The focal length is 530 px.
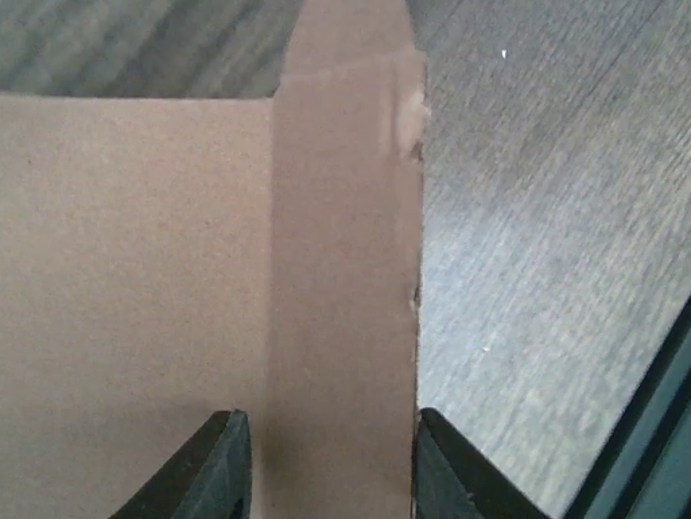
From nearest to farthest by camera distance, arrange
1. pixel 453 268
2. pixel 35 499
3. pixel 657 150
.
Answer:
pixel 35 499, pixel 453 268, pixel 657 150

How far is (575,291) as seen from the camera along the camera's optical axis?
20.1 cm

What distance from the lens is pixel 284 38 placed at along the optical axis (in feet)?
0.55

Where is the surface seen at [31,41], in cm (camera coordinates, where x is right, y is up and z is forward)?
(-9.0, 6.3, 14.6)

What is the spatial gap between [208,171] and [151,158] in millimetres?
12

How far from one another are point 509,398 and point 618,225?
0.08m

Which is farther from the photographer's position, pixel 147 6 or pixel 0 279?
pixel 147 6

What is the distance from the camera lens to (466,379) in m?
0.19

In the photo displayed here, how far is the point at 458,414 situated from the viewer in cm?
18.7

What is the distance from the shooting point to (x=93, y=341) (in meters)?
0.10

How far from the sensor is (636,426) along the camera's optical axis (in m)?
0.21

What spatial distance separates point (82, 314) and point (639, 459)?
20.7 cm

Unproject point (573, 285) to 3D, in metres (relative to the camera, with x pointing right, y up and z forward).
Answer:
(0.085, -0.010, 0.200)

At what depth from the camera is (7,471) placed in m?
0.10

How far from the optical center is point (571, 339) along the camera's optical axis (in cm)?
20.0

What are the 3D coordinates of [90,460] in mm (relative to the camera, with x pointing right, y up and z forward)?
(-49, -38, 99)

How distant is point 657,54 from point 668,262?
0.08 metres

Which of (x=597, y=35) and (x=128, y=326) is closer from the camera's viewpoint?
(x=128, y=326)

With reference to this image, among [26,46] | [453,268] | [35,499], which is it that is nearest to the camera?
[35,499]

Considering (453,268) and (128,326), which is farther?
(453,268)

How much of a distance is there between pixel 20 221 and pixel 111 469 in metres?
0.05

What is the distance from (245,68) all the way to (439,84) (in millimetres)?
67

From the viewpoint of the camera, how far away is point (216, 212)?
9.9 cm
